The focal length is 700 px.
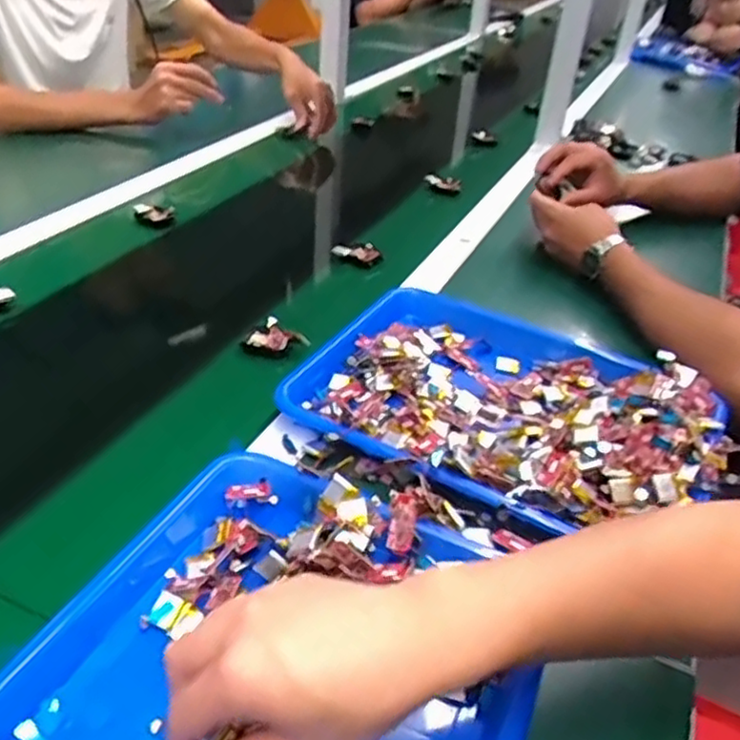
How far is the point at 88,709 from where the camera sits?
37.1 centimetres

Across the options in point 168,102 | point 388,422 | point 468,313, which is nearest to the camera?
point 388,422

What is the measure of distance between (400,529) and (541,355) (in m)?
0.310

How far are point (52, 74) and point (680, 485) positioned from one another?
1195mm

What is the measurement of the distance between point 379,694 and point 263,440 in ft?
1.025

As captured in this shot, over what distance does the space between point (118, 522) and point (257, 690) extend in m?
0.706

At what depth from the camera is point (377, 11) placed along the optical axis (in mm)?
2222

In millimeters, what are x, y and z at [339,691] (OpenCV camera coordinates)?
(-13, 137, 299)

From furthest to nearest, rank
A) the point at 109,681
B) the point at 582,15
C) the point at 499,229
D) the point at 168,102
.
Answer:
the point at 582,15
the point at 168,102
the point at 499,229
the point at 109,681

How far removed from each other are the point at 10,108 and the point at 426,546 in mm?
969

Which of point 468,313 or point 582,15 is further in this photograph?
point 582,15

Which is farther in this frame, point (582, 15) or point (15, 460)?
point (582, 15)

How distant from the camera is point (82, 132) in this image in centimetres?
111.2

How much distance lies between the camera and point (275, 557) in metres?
0.427

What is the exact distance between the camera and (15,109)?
105.4 cm

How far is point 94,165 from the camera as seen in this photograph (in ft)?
3.775

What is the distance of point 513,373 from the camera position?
0.655 meters

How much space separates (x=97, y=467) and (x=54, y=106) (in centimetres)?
55.0

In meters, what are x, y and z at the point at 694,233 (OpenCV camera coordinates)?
(0.470, -0.198, 1.018)

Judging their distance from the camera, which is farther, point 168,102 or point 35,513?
point 168,102

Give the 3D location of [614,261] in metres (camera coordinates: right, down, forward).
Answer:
(0.264, -0.117, 0.759)

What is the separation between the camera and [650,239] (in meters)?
1.039

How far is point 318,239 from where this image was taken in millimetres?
1552
